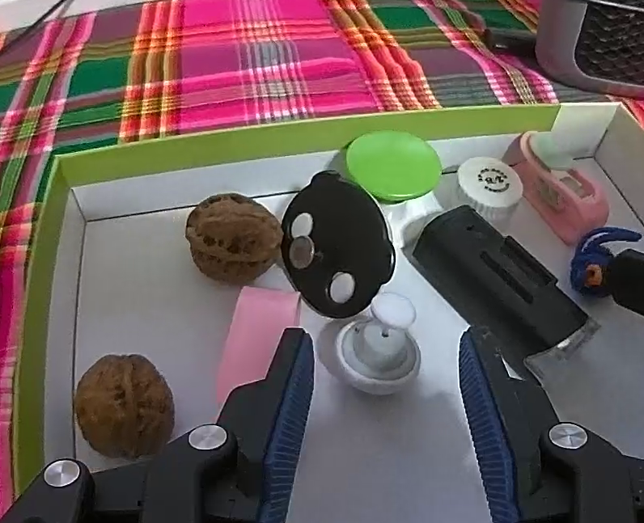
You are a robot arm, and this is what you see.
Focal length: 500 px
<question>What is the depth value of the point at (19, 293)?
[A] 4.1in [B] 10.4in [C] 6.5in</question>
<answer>C</answer>
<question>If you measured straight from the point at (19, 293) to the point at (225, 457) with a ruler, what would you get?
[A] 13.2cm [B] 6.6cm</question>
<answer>A</answer>
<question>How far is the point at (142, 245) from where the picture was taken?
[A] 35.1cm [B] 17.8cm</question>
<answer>B</answer>
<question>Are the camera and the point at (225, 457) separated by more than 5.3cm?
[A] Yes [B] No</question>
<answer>A</answer>
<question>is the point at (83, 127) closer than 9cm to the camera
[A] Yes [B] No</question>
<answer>B</answer>
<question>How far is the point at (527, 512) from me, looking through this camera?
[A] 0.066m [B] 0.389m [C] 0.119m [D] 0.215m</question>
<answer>A</answer>
